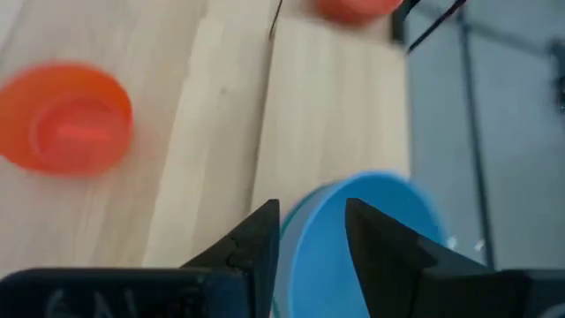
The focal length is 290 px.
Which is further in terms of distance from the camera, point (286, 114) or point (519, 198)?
point (519, 198)

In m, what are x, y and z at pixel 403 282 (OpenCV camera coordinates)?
(0.027, 0.027, 0.064)

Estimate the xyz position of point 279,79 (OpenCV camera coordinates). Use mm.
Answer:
(-5, -100, 349)

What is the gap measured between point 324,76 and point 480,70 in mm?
1928

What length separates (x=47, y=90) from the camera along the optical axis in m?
0.297

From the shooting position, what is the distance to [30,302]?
1.40 inches

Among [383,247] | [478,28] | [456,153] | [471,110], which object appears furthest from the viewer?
[478,28]

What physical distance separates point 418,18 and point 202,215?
6.498 ft

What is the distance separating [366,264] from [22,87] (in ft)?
1.167

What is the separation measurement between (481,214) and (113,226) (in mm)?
1716

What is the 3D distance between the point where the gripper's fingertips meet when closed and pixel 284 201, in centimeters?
20.7

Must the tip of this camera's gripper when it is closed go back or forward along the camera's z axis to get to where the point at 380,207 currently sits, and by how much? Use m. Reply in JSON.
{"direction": "forward", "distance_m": 0.150}

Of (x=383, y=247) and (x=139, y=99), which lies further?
(x=139, y=99)

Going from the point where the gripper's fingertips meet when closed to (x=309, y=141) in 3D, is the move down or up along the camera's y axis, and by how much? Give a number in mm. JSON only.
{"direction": "up", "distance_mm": 42}

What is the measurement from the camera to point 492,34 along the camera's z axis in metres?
1.931

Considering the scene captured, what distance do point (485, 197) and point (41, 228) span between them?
1823 mm

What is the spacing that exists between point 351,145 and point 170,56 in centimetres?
25.8

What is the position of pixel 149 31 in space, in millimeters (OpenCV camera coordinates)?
(-174, -169, 367)

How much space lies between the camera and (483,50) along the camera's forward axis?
1.861m

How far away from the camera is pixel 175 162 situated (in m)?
0.331

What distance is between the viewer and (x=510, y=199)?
1.567m

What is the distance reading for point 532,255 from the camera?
149.7 centimetres

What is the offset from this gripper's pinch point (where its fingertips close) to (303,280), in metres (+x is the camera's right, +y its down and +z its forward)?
(0.007, 0.086, 0.140)

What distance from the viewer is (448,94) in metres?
1.664

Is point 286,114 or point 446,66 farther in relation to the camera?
point 446,66

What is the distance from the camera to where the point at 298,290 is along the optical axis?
0.243m

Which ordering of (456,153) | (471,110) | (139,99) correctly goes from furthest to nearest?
(471,110) → (456,153) → (139,99)
